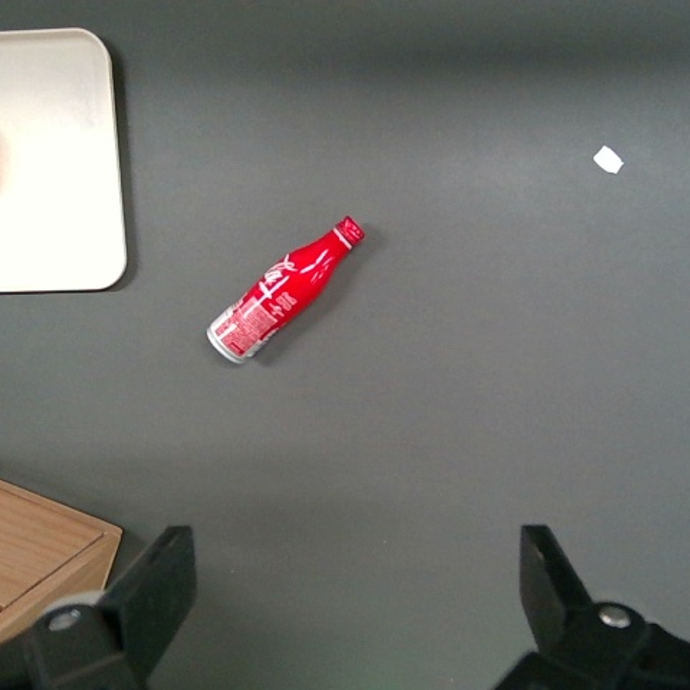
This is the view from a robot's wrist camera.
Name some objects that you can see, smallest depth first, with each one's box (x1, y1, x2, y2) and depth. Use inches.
1. red soda bottle: [207, 217, 365, 364]; 21.5 in
2. small white paper piece: [594, 145, 624, 174]; 22.3 in

